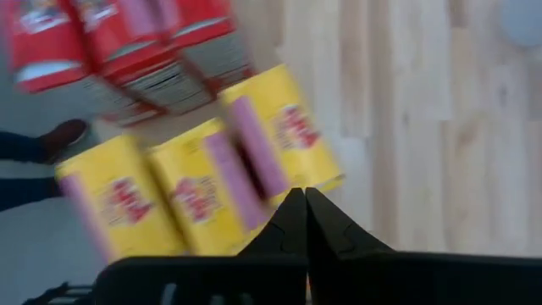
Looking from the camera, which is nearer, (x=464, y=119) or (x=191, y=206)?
(x=191, y=206)

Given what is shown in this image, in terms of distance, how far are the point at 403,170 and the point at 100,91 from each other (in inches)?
15.58

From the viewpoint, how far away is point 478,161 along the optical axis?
1.368 feet

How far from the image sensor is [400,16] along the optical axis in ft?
1.42

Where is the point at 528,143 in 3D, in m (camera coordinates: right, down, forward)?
(0.392, -0.016, 0.420)

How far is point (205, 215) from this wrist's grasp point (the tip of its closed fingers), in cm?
5.8

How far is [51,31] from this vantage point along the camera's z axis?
14.6 centimetres

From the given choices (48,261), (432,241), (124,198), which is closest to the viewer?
(124,198)

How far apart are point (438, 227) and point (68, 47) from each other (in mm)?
473

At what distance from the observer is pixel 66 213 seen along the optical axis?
1215 millimetres

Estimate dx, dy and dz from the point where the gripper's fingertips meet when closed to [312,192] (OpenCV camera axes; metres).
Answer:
(0.003, -0.005, -0.010)

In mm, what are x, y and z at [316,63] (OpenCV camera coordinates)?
(65, -142, 427)

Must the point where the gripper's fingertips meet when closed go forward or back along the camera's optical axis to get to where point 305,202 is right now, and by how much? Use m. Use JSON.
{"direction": "back", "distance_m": 0.018}

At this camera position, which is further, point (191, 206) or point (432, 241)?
point (432, 241)

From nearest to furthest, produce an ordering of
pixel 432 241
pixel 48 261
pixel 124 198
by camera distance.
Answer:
pixel 124 198, pixel 432 241, pixel 48 261

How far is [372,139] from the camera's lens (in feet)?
1.37

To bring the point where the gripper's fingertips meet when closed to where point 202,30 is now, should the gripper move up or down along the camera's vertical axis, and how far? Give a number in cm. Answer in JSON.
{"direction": "up", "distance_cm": 8.6}

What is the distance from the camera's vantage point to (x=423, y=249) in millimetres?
404

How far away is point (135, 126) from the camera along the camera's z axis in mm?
267

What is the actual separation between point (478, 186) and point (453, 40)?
0.764ft

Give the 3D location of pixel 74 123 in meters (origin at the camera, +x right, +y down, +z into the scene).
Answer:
(-0.909, -0.140, 1.235)

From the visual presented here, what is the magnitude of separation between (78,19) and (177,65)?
57 millimetres

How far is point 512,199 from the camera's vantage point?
1.354 feet

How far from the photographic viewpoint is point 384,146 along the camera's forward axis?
1.369 ft

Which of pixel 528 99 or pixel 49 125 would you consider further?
pixel 49 125

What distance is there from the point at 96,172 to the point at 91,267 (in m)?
1.37

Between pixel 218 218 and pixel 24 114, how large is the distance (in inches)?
64.80
